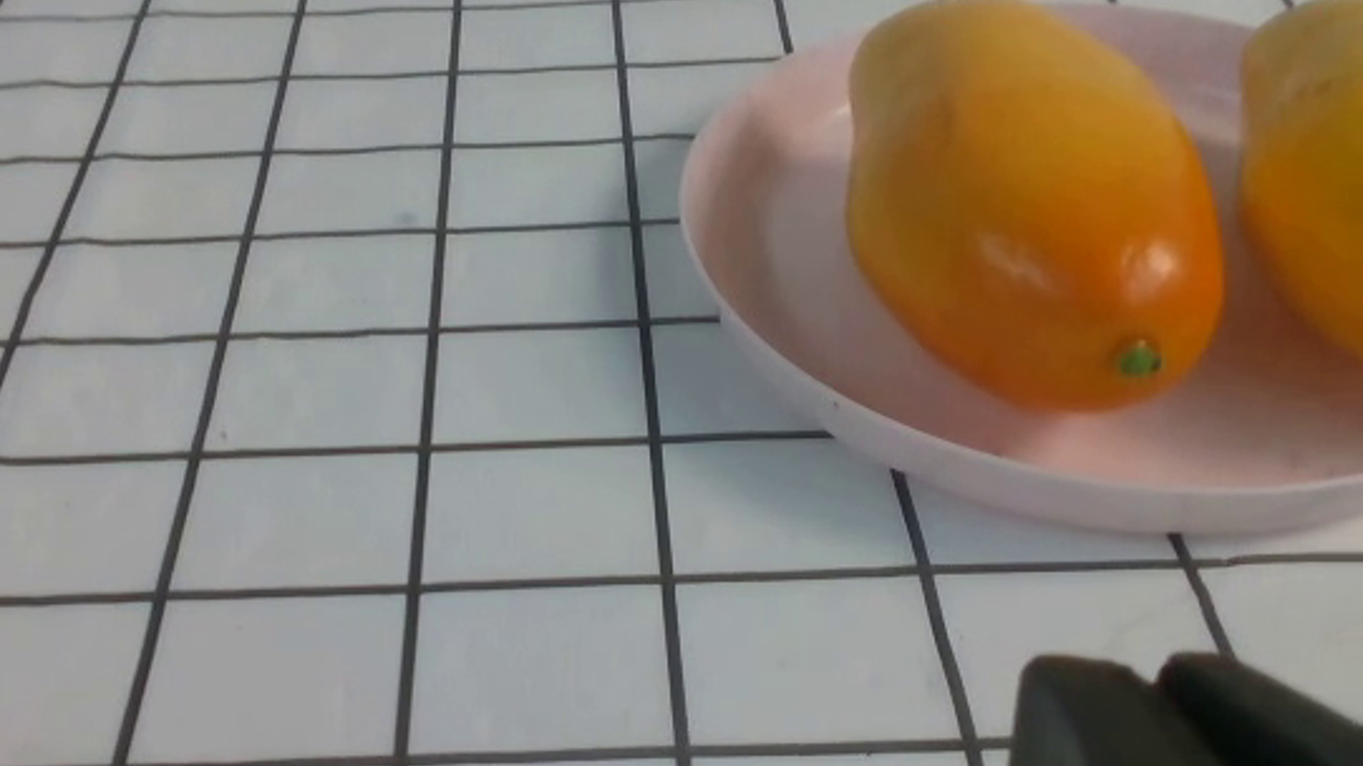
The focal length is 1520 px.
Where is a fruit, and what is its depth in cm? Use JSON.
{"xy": [1029, 195], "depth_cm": 28.4}
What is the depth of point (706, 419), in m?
0.327
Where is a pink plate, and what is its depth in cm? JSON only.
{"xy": [1248, 447], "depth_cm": 30.9}
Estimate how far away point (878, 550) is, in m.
0.296
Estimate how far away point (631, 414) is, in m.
0.329
